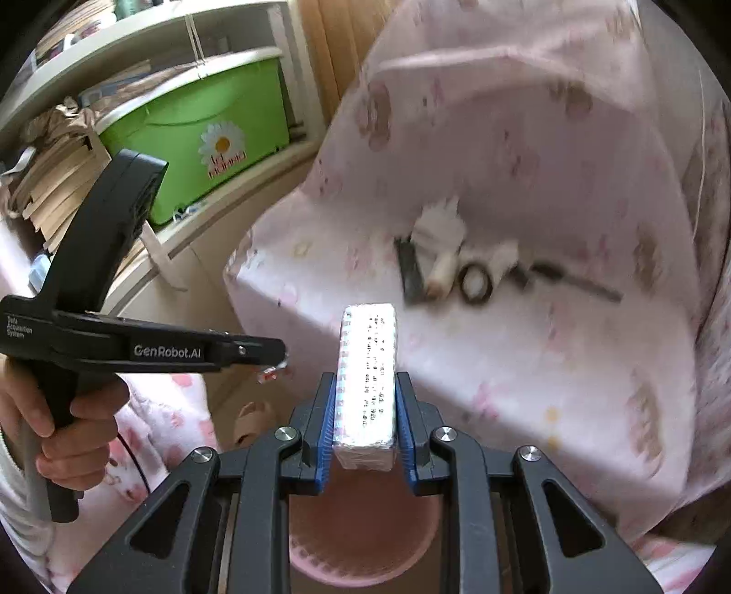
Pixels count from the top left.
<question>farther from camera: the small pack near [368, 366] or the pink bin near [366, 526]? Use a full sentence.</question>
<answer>Between the small pack near [368, 366] and the pink bin near [366, 526], the more distant from the lens is the pink bin.</answer>
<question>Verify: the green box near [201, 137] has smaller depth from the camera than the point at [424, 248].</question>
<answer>No.</answer>
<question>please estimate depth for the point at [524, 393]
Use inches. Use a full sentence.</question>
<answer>The distance from the camera to the point at [524, 393] is 7 in.</answer>
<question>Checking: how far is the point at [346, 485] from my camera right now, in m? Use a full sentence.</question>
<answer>From the viewpoint of this photo, the point at [346, 485] is 0.49 m away.</answer>
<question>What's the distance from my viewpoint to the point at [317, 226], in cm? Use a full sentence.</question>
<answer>The z-distance from the camera to the point at [317, 226] is 36 cm.</answer>
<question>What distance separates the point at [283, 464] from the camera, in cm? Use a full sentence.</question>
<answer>The depth of the point at [283, 464] is 7 cm.</answer>
